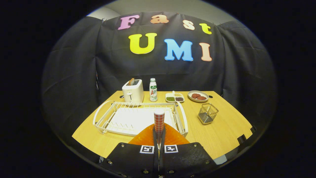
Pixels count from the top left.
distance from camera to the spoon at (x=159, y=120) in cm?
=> 10.1 centimetres.
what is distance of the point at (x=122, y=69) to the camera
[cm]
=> 79.6 centimetres.
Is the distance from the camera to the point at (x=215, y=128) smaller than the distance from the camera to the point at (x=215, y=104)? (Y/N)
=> Y.
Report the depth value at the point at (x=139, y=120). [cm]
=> 41.9 centimetres.
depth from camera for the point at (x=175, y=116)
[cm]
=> 43.7 centimetres.
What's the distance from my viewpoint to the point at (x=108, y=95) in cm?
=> 88.7 centimetres.
